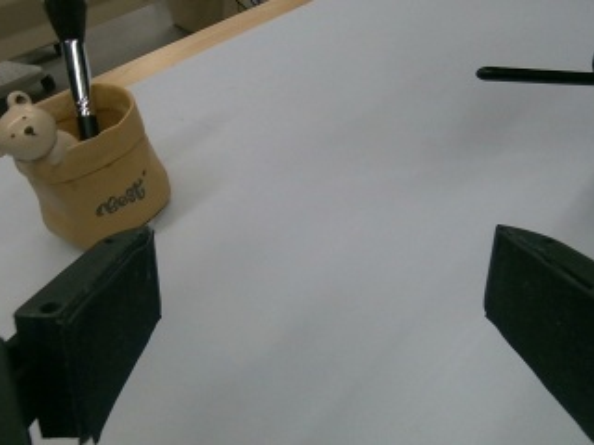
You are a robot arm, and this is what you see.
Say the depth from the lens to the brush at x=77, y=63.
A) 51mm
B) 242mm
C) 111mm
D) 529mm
B)

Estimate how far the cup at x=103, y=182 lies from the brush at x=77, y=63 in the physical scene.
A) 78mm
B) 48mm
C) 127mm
A)

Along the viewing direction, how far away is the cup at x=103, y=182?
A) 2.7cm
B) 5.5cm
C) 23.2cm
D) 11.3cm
C)

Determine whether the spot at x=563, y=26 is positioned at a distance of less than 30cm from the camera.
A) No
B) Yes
A)

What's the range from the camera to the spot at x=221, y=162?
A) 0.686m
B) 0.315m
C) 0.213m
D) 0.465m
B)

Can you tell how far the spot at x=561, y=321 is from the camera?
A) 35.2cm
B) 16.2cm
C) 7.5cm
C)

